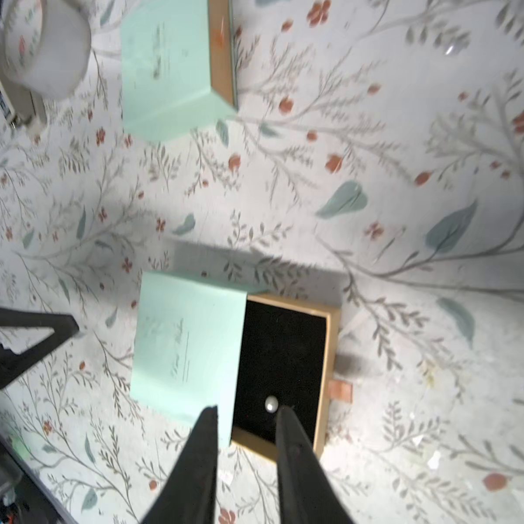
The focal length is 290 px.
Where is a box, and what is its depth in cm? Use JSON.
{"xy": [179, 71], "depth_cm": 21.3}
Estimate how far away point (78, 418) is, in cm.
31.1
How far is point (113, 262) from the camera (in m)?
0.294
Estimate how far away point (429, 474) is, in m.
0.163
